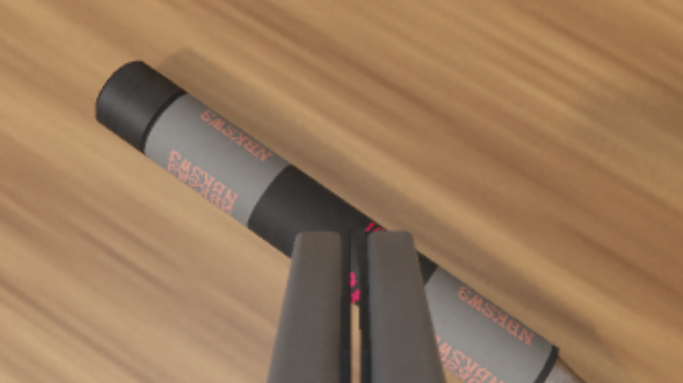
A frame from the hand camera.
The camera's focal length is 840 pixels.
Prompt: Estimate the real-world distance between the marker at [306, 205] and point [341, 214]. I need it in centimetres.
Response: 0.7 cm

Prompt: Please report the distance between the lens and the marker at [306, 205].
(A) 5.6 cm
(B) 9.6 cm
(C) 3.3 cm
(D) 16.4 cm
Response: D

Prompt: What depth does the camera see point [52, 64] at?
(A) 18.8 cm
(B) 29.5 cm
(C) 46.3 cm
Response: A

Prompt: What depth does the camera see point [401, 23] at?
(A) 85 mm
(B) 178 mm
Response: B

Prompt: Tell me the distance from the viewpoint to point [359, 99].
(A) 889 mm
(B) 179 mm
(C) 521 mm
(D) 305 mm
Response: B

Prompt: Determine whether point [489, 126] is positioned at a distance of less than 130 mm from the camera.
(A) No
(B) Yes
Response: A

